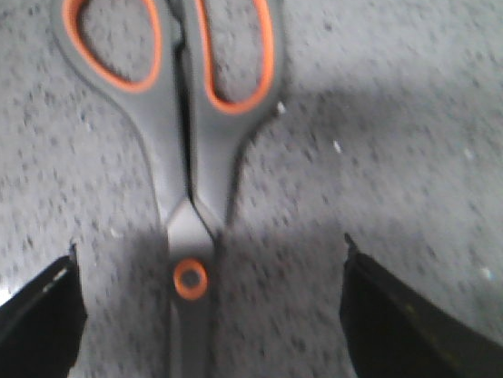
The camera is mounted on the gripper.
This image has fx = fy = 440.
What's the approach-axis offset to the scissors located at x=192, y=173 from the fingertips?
About 41 millimetres.
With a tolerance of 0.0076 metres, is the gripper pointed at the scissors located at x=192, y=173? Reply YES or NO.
NO
